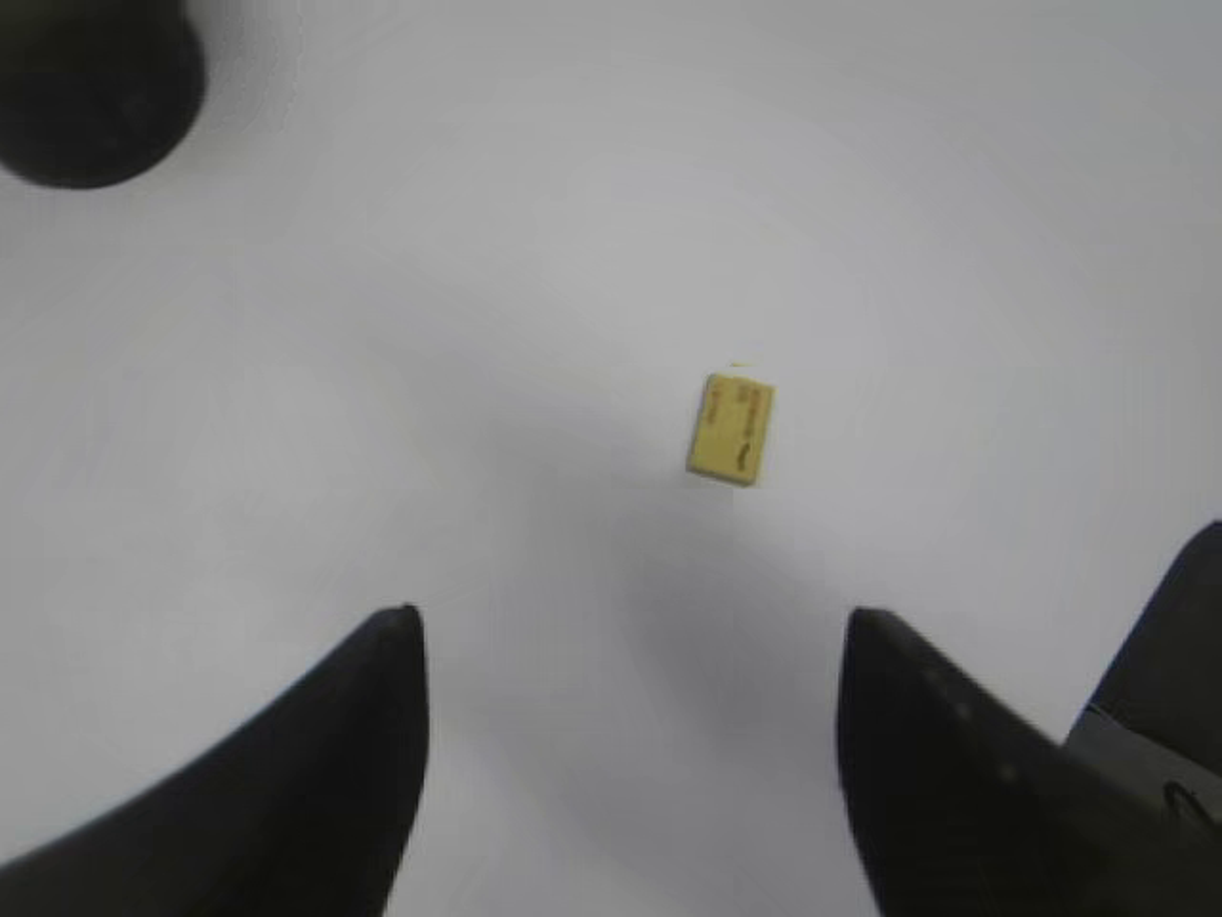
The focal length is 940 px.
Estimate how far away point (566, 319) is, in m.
0.31
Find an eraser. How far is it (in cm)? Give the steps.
Pixel: (734, 428)
Edge pixels: (719, 480), (743, 375)
Size in the image = sqrt((743 - 719)^2 + (480 - 375)^2) = 108 px
Real size ≈ 3.4 cm
Distance = focal length * real size / size in the image = 940 * 3.4 / 108 = 29.6 cm
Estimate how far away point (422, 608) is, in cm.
28.2
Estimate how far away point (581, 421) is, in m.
0.30
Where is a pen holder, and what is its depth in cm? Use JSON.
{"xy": [86, 73], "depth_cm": 27.0}
